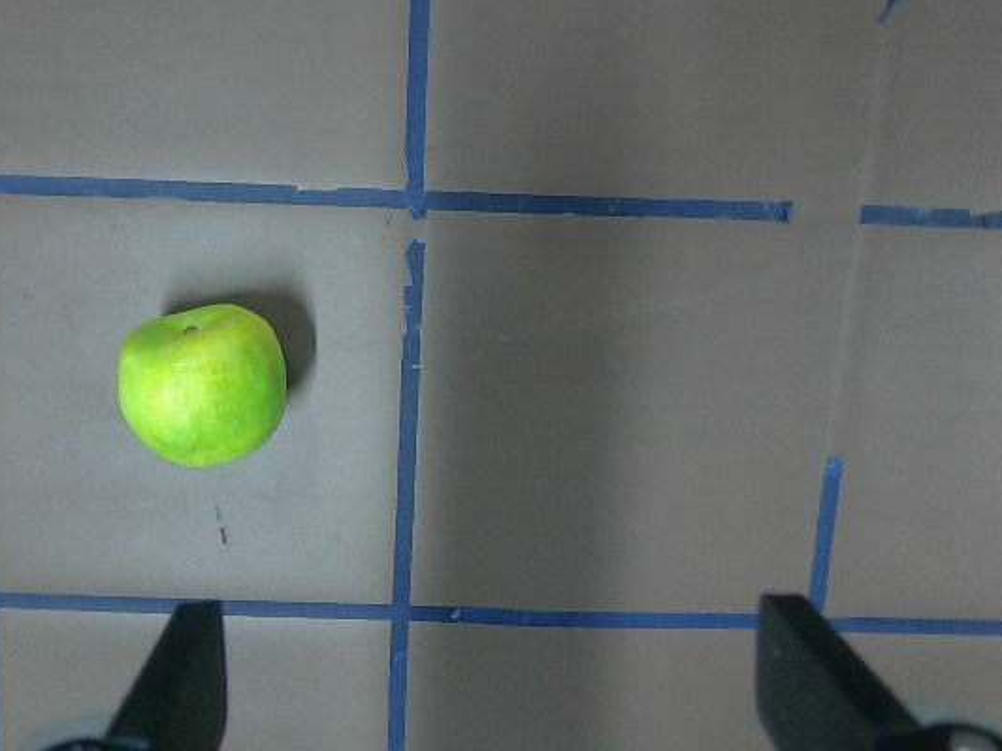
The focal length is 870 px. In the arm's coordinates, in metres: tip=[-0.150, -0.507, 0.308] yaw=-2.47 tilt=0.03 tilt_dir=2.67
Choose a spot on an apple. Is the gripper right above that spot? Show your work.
Apple: at (200, 369)
Spot straight below the gripper: (436, 325)
Offset right in the picture ≈ -0.111 m
Offset up in the picture ≈ -0.006 m
Picture right, in the arm's axes = (cos(yaw), sin(yaw)) = (cos(-2.47), sin(-2.47)) = (-0.783, -0.622)
Picture up, in the arm's axes = (-sin(yaw), cos(yaw)) = (0.622, -0.783)
Move = offset right × picture right + offset up × picture up = -0.111 × (-0.783, -0.622) + (-0.006) × (0.622, -0.783) = (0.083, 0.074) m
New position = tip + move = (-0.150, -0.507) + (0.083, 0.074) = (-0.067, -0.433) m
Length of the move = √(0.083² + 0.074²) = 0.111 m
Lined up (within 0.02 m)? 0.111 ≥ 0.02, so no
